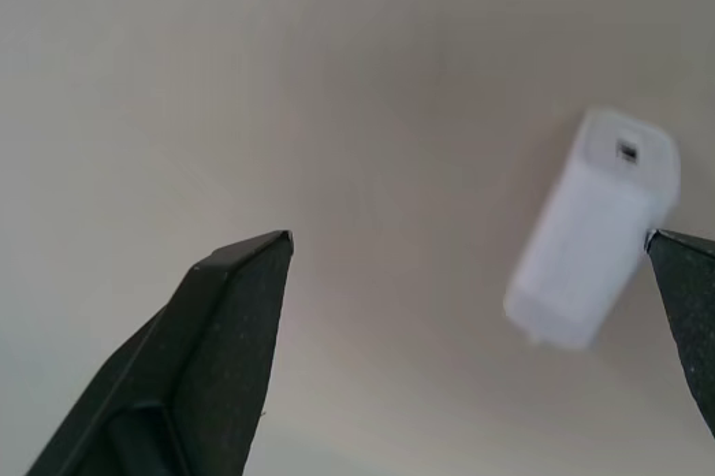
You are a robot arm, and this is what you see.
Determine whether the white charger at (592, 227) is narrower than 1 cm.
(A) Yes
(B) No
B
